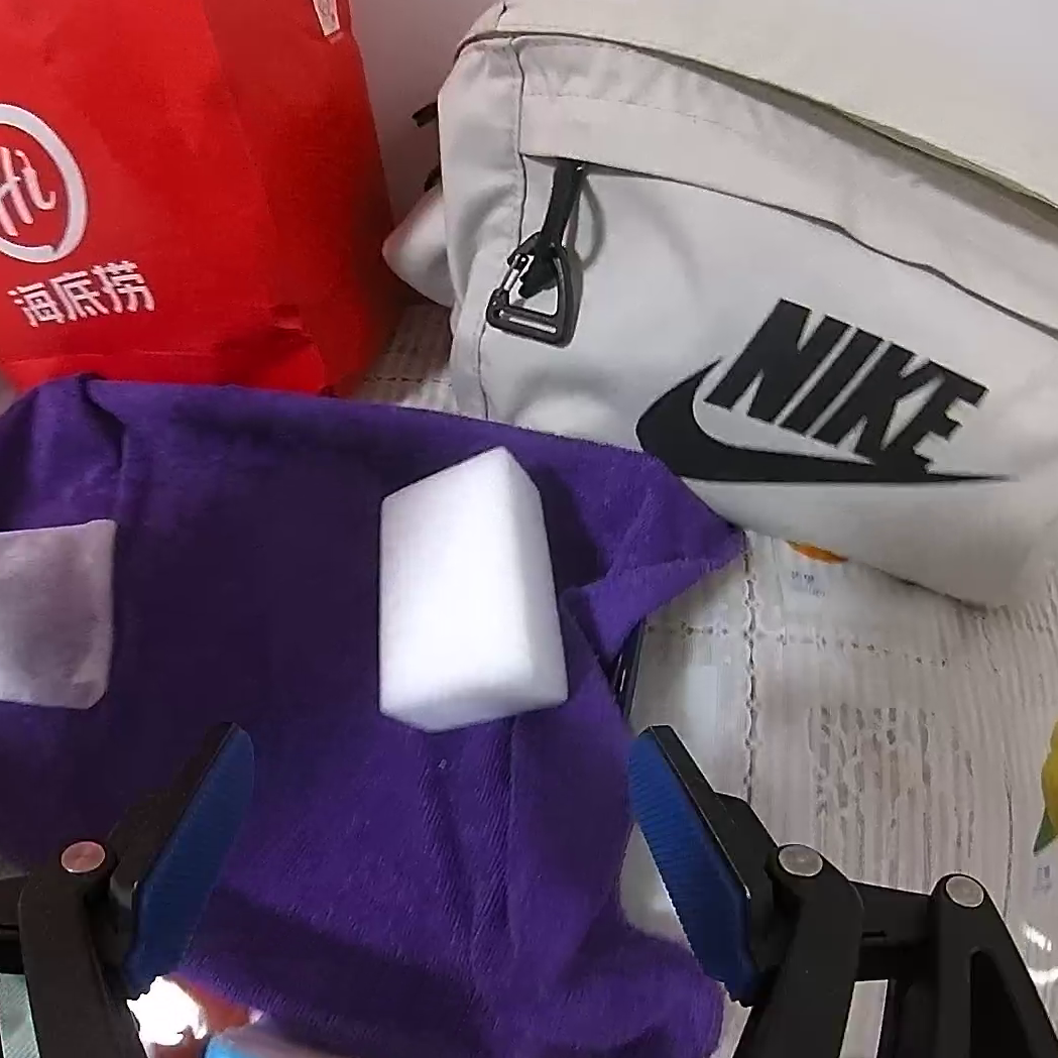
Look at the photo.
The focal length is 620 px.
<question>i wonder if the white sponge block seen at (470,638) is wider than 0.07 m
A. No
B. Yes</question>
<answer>A.</answer>
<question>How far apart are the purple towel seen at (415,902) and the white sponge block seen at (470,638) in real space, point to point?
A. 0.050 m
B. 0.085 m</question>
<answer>B.</answer>
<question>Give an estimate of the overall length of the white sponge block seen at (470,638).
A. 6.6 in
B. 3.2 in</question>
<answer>B.</answer>
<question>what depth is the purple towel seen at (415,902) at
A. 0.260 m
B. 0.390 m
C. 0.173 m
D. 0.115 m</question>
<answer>C.</answer>
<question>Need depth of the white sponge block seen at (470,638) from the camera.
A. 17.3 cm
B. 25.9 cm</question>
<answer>A.</answer>
